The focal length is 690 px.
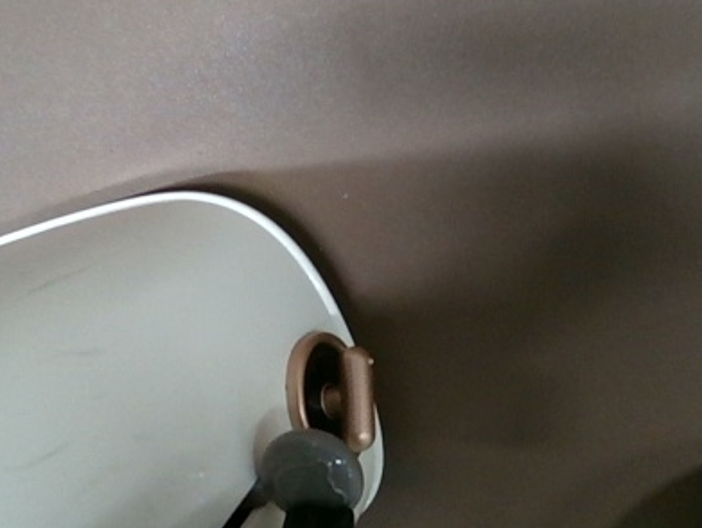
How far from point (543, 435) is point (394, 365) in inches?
2.07

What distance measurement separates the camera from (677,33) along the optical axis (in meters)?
0.157

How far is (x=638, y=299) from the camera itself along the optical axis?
18.4cm

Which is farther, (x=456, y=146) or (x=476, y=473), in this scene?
(x=476, y=473)

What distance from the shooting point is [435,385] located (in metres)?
0.225

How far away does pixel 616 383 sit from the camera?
0.196 metres

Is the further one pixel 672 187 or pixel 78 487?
pixel 672 187

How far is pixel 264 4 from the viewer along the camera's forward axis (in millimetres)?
200

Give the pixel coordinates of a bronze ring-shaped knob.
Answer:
[333,390]

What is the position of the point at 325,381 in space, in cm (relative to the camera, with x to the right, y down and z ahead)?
(-0.7, 3.4, 19.9)

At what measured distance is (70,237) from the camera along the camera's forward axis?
186 millimetres

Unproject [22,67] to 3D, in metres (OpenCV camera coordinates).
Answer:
(-0.117, -0.070, 0.252)

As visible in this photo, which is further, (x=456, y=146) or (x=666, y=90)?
(x=456, y=146)

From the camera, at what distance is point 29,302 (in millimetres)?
151

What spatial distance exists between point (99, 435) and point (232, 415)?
0.036m

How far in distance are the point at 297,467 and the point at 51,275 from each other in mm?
72

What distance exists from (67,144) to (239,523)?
0.163m

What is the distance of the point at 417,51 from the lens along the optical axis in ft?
0.610
